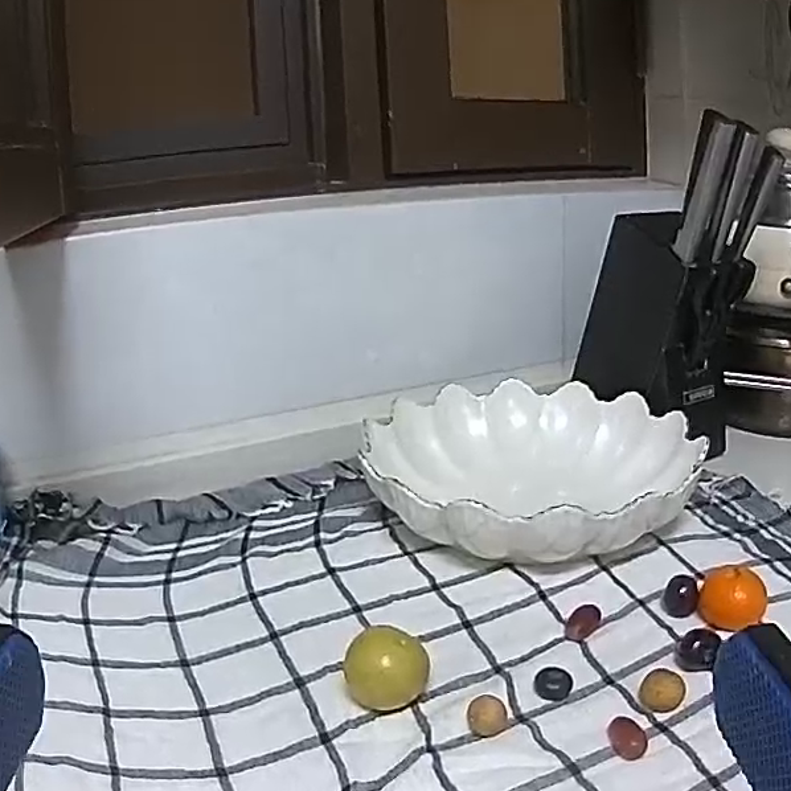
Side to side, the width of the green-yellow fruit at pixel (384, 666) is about 5 centimetres.
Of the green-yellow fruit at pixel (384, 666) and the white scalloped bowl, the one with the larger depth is the white scalloped bowl.
